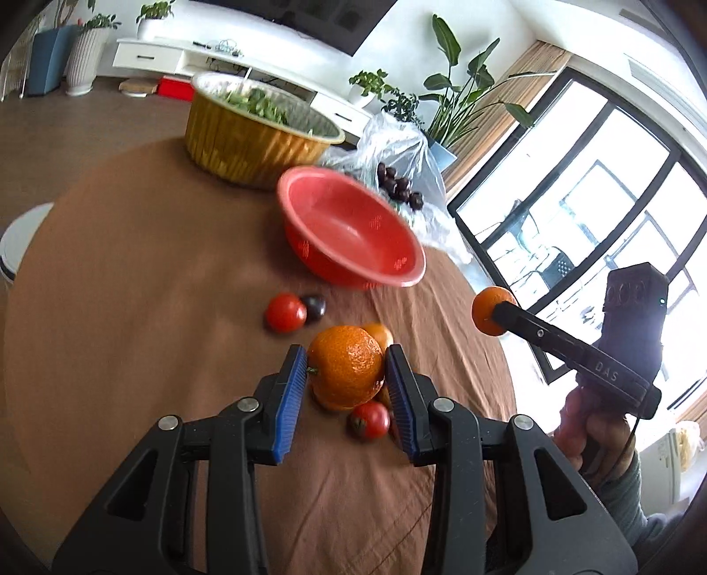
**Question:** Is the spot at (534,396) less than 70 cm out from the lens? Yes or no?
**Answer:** no

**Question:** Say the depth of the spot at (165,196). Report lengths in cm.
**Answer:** 23.9 cm

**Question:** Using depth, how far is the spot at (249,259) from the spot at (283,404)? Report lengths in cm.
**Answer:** 20.0 cm

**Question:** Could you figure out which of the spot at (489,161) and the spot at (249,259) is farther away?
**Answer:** the spot at (489,161)

